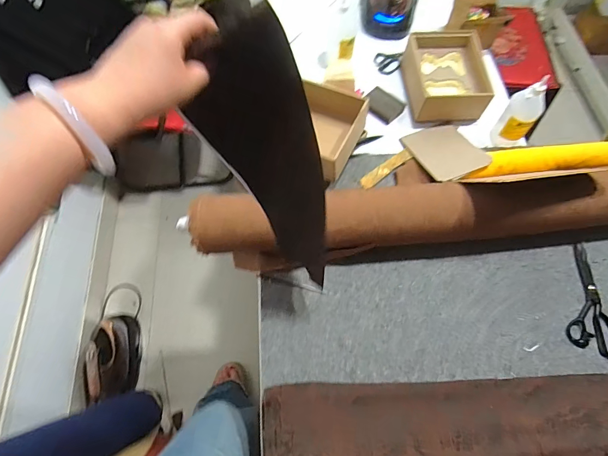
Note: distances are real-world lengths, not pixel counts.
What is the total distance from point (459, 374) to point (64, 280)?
123.9cm

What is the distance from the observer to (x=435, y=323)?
77.3 centimetres

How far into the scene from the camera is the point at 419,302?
2.591 ft

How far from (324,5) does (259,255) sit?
79.0 centimetres

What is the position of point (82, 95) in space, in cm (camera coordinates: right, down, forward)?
(-18.2, -10.9, 31.8)

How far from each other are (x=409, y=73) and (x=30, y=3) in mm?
1092

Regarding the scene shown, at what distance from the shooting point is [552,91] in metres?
1.395

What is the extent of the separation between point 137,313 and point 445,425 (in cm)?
123.9

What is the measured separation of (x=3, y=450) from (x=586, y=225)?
1.329m

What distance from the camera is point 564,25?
1854 millimetres

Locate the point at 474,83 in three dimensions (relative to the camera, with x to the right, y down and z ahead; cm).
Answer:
(43.8, -37.1, 94.9)

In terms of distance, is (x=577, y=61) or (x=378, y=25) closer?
(x=378, y=25)

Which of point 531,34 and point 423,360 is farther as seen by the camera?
point 531,34

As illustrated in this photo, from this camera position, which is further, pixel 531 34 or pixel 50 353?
pixel 531 34

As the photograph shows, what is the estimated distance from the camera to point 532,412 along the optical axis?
680 millimetres

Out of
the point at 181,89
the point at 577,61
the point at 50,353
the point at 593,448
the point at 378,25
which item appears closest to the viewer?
the point at 181,89

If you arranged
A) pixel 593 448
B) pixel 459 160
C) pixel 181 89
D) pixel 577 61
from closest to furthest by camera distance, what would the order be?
pixel 181 89
pixel 593 448
pixel 459 160
pixel 577 61

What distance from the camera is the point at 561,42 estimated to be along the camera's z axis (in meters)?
1.891

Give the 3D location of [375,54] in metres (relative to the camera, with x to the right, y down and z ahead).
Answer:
(0.202, -0.482, 1.042)

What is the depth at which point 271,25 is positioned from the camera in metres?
0.387

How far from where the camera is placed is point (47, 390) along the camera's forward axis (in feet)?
3.941

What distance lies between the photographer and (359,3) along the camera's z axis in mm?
1097

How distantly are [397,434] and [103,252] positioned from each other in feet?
4.566
